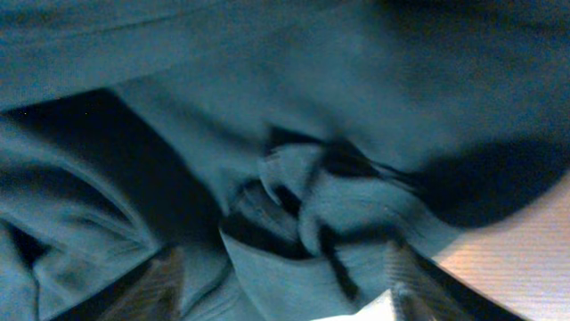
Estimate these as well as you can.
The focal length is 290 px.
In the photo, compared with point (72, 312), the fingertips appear higher.
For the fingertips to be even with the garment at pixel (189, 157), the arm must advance 8.6 cm.
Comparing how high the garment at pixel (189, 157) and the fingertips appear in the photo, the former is higher.
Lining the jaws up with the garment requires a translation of 5.6 cm to the left and 0.0 cm up.
